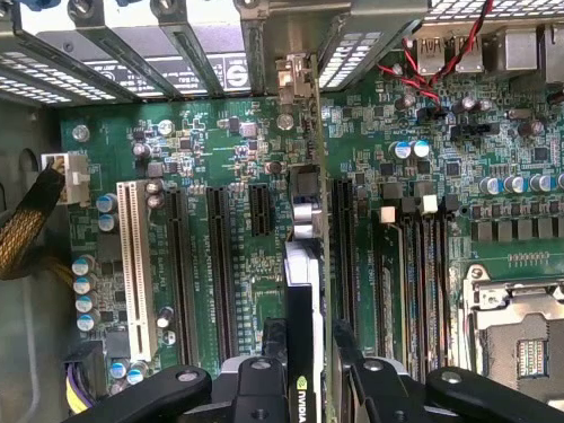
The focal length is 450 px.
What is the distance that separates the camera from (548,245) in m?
0.228

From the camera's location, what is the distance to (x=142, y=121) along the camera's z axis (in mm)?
213

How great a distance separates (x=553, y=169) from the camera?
8.83 inches

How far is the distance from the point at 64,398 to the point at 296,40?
0.650 feet

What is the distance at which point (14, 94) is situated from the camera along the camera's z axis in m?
0.170

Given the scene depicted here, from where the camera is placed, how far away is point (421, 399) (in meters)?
0.107

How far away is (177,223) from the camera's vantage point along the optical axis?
8.43 inches

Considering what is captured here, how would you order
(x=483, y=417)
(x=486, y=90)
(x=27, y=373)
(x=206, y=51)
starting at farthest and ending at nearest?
(x=486, y=90) > (x=27, y=373) > (x=206, y=51) > (x=483, y=417)

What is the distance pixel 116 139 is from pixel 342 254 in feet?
0.404

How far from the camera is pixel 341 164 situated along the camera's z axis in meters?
0.218

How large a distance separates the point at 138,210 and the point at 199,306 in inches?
2.20

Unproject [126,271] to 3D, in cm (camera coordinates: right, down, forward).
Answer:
(-7.2, 2.7, 20.5)

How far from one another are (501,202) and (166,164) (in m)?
0.168

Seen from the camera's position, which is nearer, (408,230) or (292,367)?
(292,367)

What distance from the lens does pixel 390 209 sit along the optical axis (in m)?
0.203

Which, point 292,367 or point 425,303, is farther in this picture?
point 425,303

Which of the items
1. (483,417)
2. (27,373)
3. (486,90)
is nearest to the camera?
(483,417)

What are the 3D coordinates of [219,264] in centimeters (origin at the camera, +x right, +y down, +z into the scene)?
(-3.0, 2.6, 21.7)

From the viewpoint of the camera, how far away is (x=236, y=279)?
22.2 cm

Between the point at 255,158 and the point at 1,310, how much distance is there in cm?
12.4

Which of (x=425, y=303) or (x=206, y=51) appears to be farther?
(x=425, y=303)

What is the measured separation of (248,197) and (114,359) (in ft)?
0.337

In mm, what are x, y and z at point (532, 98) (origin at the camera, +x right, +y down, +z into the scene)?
(124, -56, 219)
